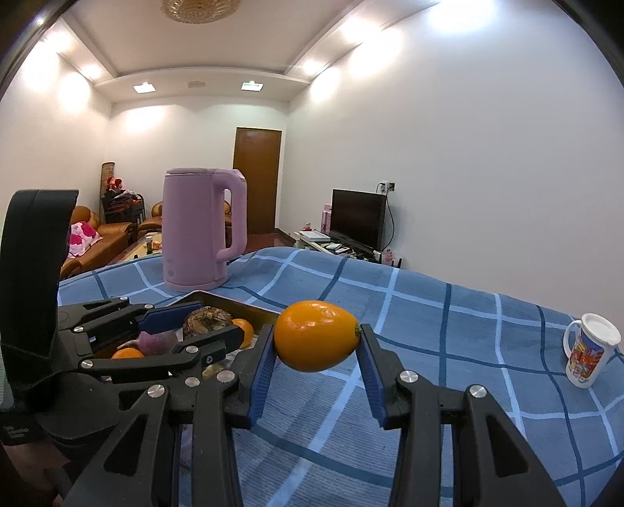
[request] Which object, the surface at x=440, y=222 or the surface at x=118, y=252, has more distance to the camera?
[reply] Between the surface at x=440, y=222 and the surface at x=118, y=252, the object deeper in the scene is the surface at x=118, y=252.
[request] I want to know how far the surface at x=318, y=82 is from the camera.
[reply] The z-distance from the camera to the surface at x=318, y=82 is 9.2 feet.
[request] i need the depth for the surface at x=138, y=188
[reply] The surface at x=138, y=188 appears at a camera distance of 10.7 feet.
[request] Is the surface at x=422, y=95 further back in the scene than the surface at x=362, y=357? True or false?
[reply] true
[request] How far does the camera sit from the surface at x=341, y=305?
[reply] The distance between the lens and the surface at x=341, y=305 is 1.3 feet.
